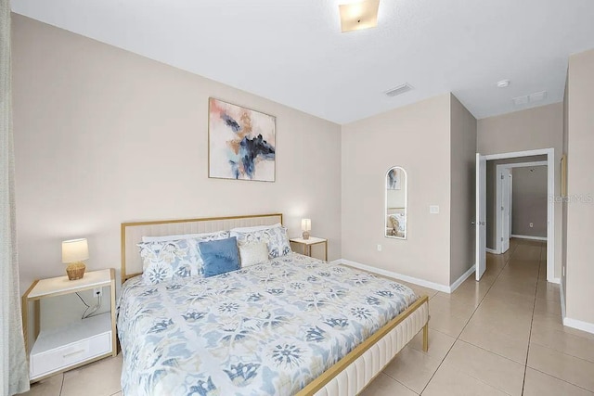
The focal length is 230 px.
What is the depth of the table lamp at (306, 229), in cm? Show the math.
Endpoints: (306, 218), (306, 239)
Actual span ≈ 35.3 cm
Apparent span = 239 - 218 = 21 px
Depth = focal length · actual span / apparent span = 230 · 35.3 / 21 = 386.6 cm
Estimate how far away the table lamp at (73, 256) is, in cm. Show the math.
Endpoints: (73, 239), (77, 279)
Actual span ≈ 34.7 cm
Apparent span = √((77 - 73)² + (279 - 239)²) = 40 px
Depth = focal length · actual span / apparent span = 230 · 34.7 / 40 = 199.5 cm
